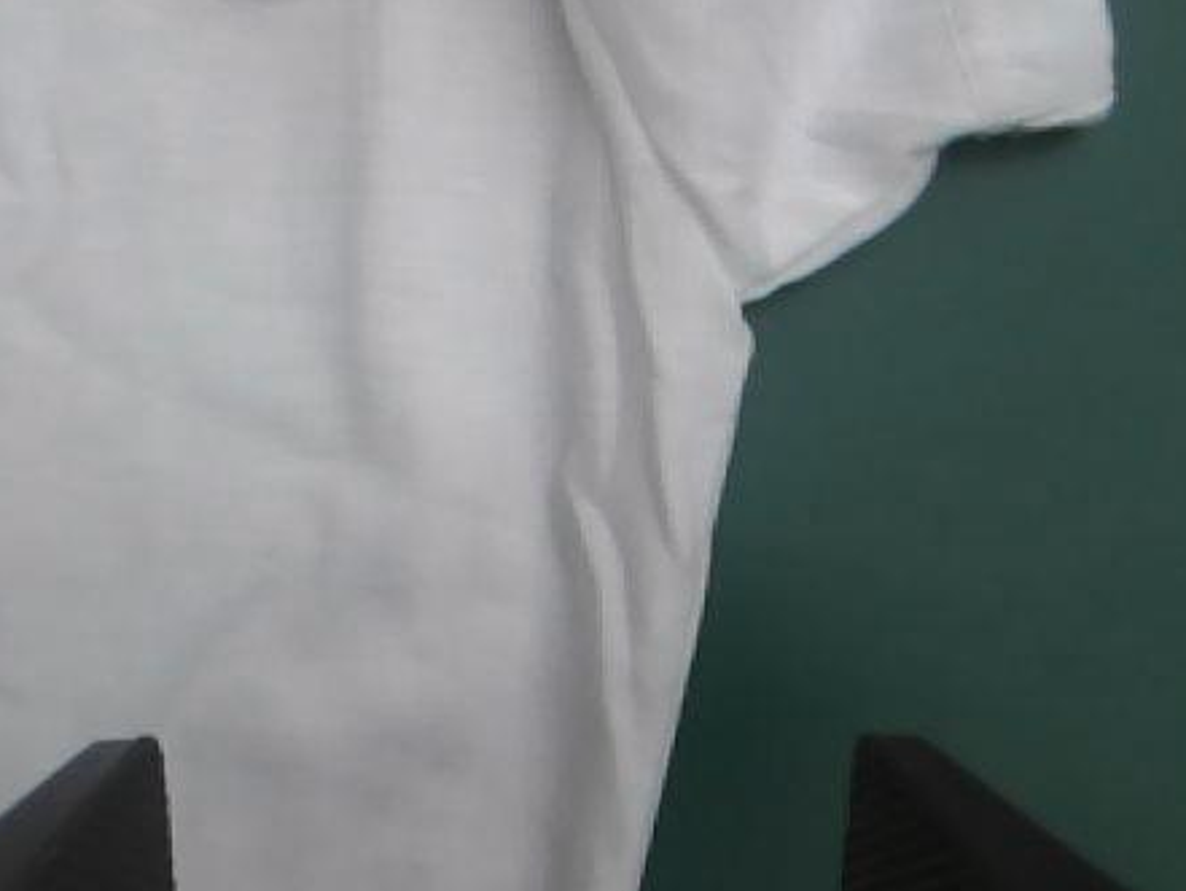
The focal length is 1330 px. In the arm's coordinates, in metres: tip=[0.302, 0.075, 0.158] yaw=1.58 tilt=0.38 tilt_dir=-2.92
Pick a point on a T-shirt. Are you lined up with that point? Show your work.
T-shirt: at (192, 329)
Spot straight below the gripper: (535, 700)
Offset right in the image ≈ -0.054 m
Offset up in the image ≈ 0.057 m
Image right, in the arm's axes = (cos(yaw), sin(yaw)) = (cos(1.58), sin(1.58)) = (-0.009, 1.000)
Image up, in the arm's axes = (-sin(yaw), cos(yaw)) = (-1.000, -0.009)
Move = offset right × image right + offset up × image up = -0.054 × (-0.009, 1.000) + 0.057 × (-1.000, -0.009) = (-0.057, -0.055) m
Target = tip + move = (0.302, 0.075) + (-0.057, -0.055) = (0.245, 0.020) m
Distance to move = √((-0.057)² + (-0.055)²) = 0.079 m
Lined up (within 0.02 m)? 0.079 ≥ 0.02, so no
